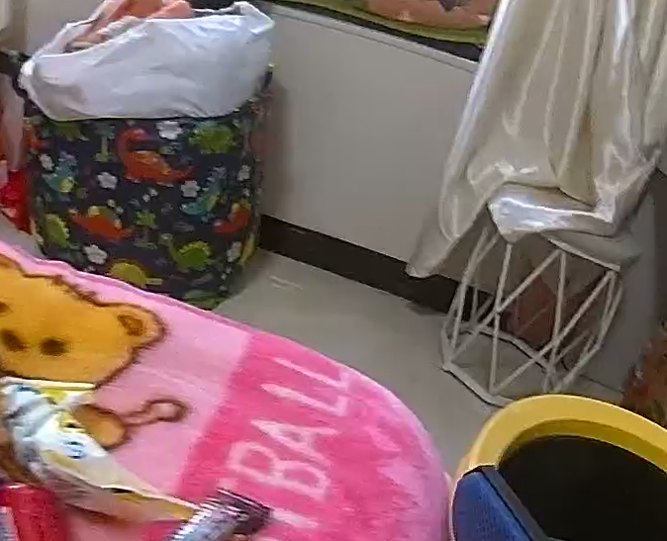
Operator: For this image, is point (280,56) less than 700 mm away from the camera?
Robot: No.
Operator: Report the depth value at point (105,216). (in millimeters)
Robot: 1154
Operator: is the camera less than 500 mm away from point (73,104)
Robot: No.
